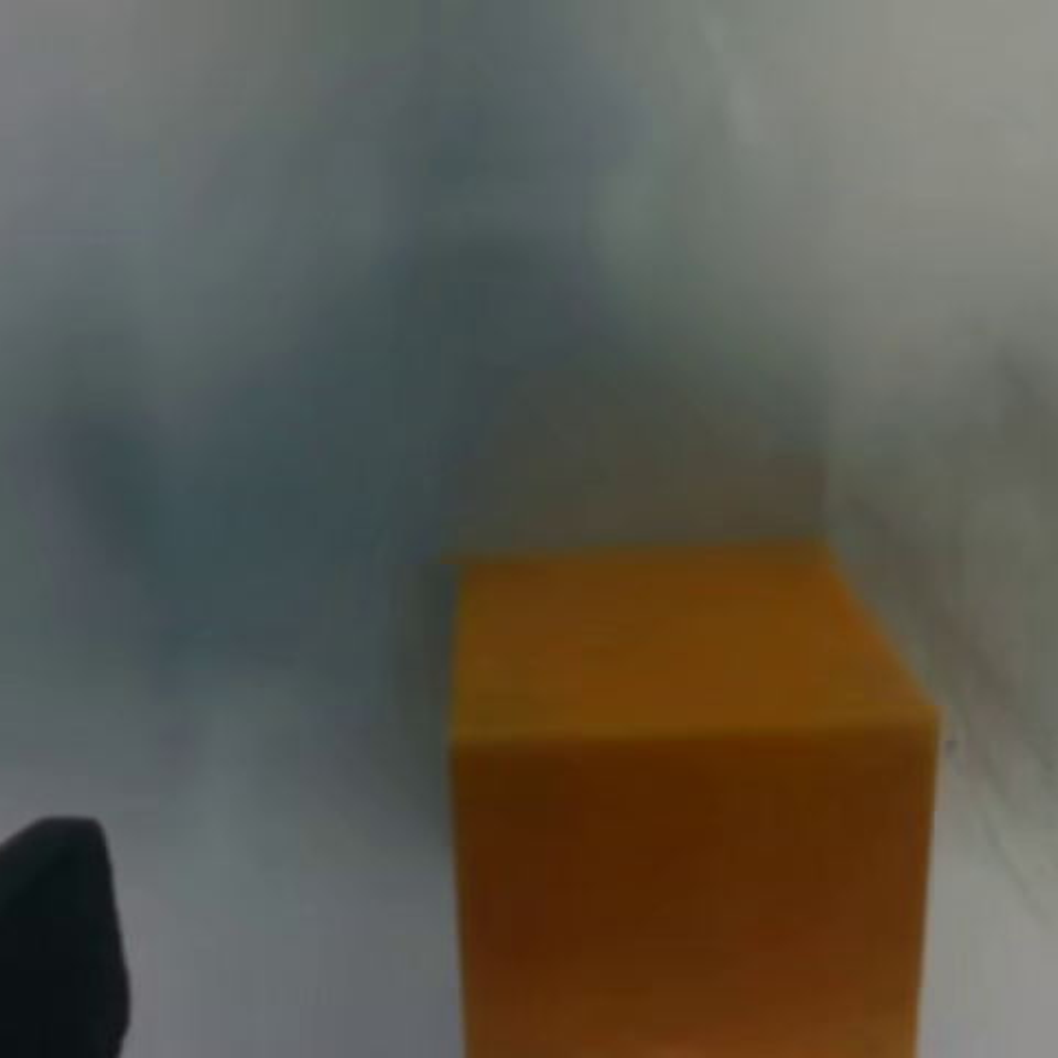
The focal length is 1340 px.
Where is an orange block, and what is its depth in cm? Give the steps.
Location: (697, 743)
Edge pixels: (455, 801), (931, 801)
Size in the image = 931 - 455 = 476 px
Physical size: about 3.9 cm
Depth = focal length * physical size / size in the image = 1340 * 3.9 / 476 = 11.0 cm
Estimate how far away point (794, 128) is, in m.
0.139
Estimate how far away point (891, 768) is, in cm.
10.9
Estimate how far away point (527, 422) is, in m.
0.145
